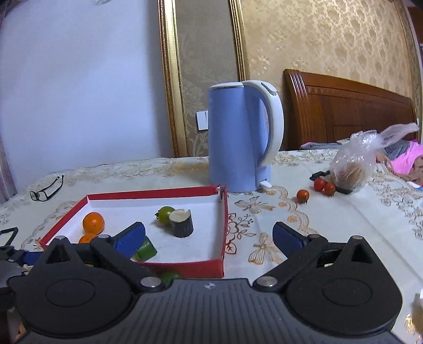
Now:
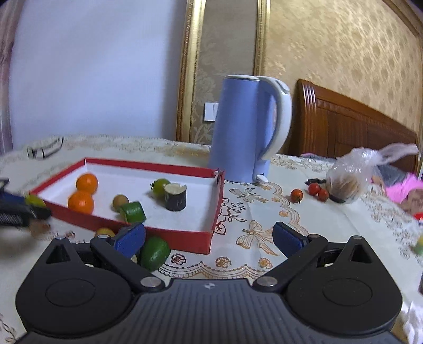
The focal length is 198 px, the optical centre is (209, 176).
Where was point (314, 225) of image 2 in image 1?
[323, 225]
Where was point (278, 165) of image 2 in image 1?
[279, 164]
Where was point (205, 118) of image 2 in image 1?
[199, 128]
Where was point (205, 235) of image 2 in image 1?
[217, 261]
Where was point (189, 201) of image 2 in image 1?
[196, 224]
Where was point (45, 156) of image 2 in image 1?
[48, 197]
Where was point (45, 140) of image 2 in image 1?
[46, 179]
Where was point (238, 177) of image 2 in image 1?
[241, 187]
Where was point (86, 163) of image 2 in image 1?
[89, 201]
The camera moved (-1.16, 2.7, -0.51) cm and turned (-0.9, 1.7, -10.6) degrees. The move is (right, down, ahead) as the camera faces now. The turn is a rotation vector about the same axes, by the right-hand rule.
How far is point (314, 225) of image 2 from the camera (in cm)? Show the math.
Same point in image 1: (323, 225)
Lens distortion: too large to triangulate
Depth by eye: about 29.0 cm
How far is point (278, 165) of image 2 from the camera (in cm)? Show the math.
Same point in image 1: (279, 164)
Lens distortion: small
Corrected for the turn = (279, 164) rotated by (0.9, -1.7, 10.6) degrees = (274, 173)
Parallax in y = 173 - 165 = 8 px, too small to triangulate
Depth by eye: about 55.9 cm
